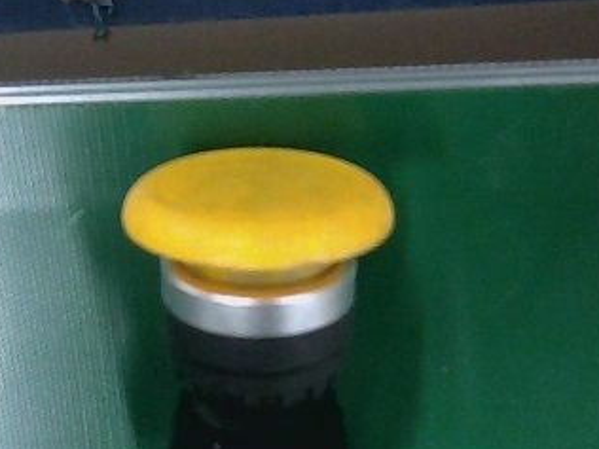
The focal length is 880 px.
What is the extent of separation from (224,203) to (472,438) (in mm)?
67

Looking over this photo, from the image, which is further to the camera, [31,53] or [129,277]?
[31,53]

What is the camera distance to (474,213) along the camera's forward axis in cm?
15.3

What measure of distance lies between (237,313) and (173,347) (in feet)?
0.058

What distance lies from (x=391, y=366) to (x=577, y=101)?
5.5cm

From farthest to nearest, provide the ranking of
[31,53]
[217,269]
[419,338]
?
[31,53] > [419,338] > [217,269]

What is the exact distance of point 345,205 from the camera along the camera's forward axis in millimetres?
140

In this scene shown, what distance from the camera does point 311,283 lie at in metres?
0.140

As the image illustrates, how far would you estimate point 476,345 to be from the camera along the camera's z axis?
15.9cm

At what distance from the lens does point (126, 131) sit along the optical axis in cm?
14.7

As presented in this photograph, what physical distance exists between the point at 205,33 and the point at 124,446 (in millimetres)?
99

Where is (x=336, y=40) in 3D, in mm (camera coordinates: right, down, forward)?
(8, -43, 212)

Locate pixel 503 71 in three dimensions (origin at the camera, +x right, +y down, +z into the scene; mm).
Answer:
(34, -26, 155)

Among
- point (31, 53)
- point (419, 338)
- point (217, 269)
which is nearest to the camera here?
point (217, 269)

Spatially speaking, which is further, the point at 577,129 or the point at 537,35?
the point at 537,35

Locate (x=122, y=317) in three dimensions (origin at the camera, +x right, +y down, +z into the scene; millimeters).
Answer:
(-32, 17, 156)

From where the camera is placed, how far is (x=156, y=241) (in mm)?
137

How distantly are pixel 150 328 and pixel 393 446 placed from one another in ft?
0.166

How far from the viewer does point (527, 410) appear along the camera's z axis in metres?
0.163

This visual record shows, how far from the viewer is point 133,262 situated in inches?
6.03

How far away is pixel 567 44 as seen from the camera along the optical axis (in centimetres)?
21.4

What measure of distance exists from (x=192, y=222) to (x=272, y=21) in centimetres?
8.9
